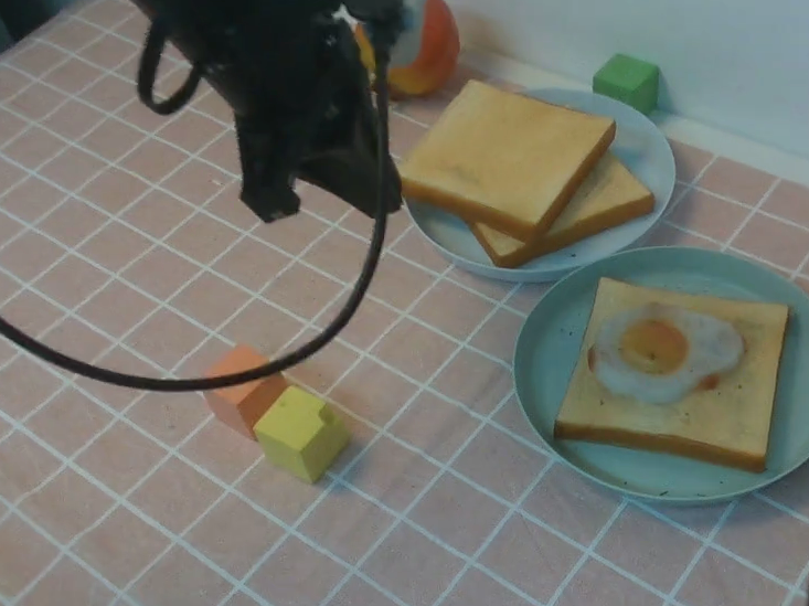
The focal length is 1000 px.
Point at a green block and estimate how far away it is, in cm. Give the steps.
Location: (626, 81)
Opposite edges: (601, 67), (660, 94)
Size in pixels = sqrt((660 - 601)**2 + (94 - 67)**2) = 65 px
Physical size ~ 4.8 cm
Depth = focal length * physical size / size in pixels = 1000 * 4.8 / 65 = 73.8 cm
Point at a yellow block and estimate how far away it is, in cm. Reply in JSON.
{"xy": [300, 433], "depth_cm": 55.5}
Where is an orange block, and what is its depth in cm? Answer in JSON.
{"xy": [232, 404], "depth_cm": 57.5}
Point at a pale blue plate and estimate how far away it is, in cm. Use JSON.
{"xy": [649, 146], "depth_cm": 70.9}
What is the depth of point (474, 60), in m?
0.82
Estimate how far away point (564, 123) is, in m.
0.69
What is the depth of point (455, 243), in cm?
67.3
